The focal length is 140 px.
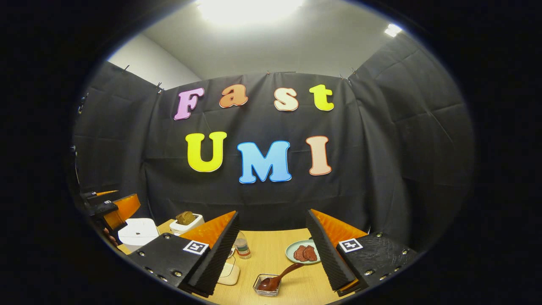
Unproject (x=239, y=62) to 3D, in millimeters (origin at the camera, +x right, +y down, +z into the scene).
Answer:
(-607, -1940, 1879)

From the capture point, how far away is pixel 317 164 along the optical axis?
3.147 feet

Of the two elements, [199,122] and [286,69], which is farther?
[286,69]

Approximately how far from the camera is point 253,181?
92.8cm

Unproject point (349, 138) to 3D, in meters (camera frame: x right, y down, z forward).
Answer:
(0.646, -0.163, 1.003)

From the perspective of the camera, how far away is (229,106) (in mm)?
1003

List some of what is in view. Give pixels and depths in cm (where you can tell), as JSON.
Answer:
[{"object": "smaller lamp", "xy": [392, 29]}, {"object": "light wooden tabletop", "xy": [271, 249], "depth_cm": 54.4}, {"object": "white rice cooker", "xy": [138, 232]}, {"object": "bright light panel", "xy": [250, 8]}]

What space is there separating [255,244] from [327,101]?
1350mm

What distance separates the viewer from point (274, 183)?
931 millimetres

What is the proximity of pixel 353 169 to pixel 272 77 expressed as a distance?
1.179 meters

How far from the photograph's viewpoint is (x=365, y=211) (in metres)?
0.873

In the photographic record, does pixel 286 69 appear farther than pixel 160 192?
Yes

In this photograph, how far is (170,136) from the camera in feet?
2.793

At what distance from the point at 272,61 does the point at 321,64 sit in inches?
37.44

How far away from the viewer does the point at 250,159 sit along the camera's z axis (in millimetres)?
950

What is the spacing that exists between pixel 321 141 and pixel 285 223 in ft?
2.458

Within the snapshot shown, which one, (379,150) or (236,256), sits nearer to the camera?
(236,256)

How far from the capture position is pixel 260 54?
1.749 m
